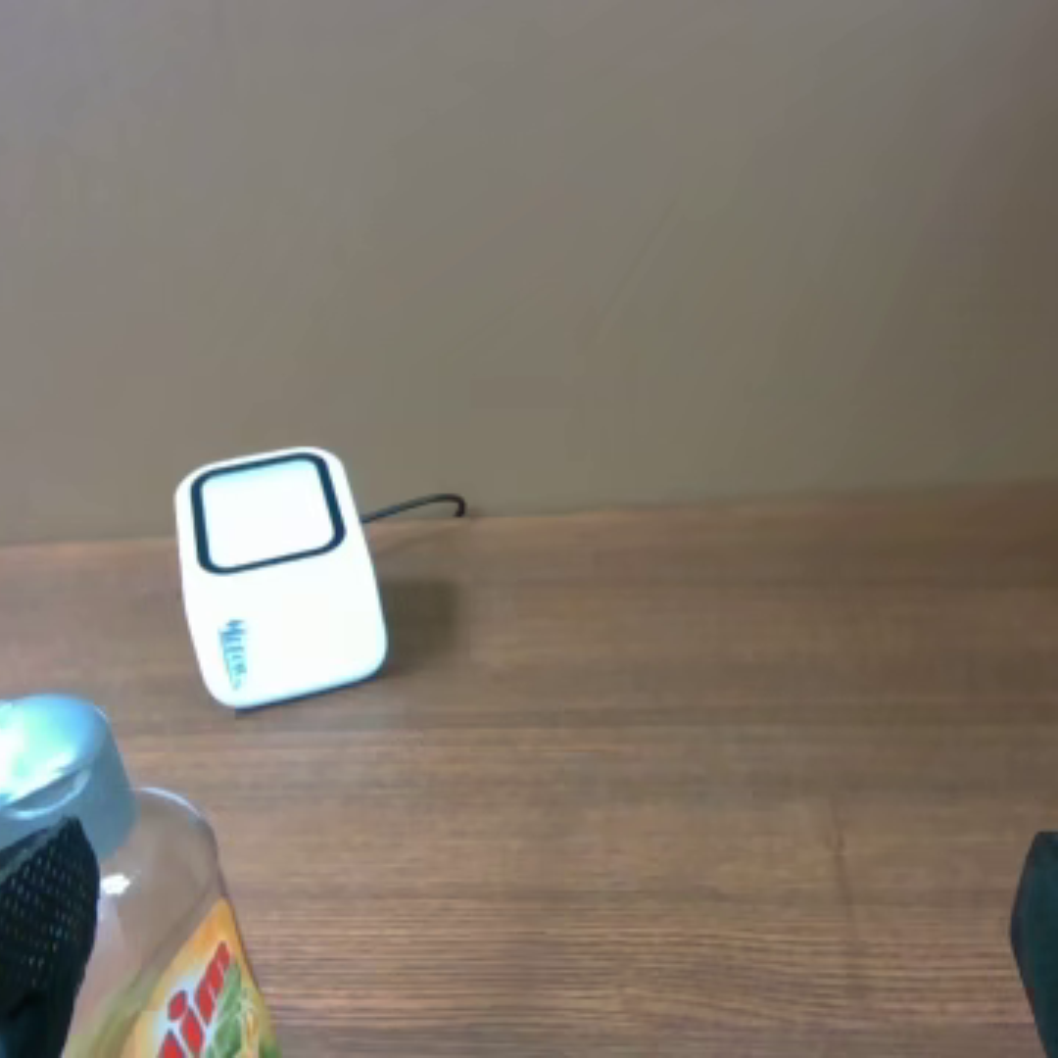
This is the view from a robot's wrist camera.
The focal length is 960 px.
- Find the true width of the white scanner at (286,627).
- 8.7 cm
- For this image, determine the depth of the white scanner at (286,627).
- 45.0 cm
